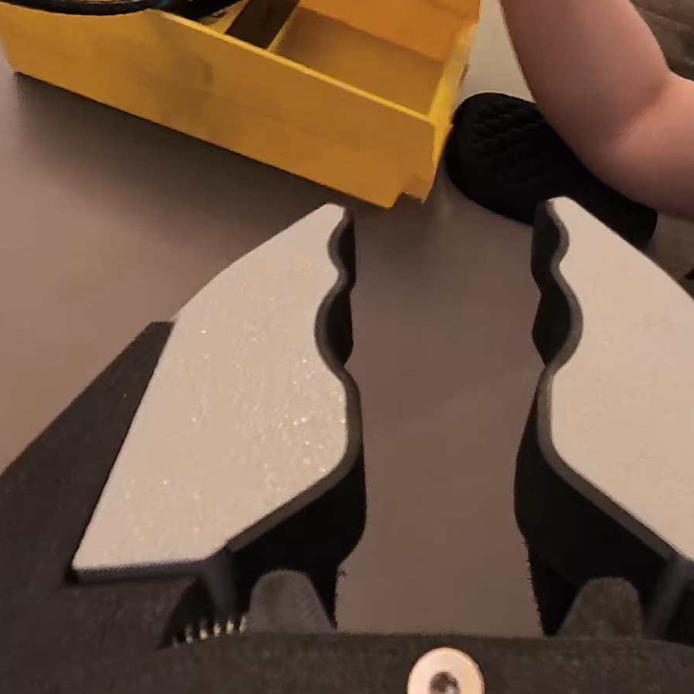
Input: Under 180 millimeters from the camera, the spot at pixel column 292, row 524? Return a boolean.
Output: True
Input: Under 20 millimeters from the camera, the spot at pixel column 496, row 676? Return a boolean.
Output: False
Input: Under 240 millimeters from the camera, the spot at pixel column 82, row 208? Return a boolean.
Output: False
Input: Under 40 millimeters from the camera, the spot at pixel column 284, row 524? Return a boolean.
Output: False
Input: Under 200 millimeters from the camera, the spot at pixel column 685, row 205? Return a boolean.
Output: False
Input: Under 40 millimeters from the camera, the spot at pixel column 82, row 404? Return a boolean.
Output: False
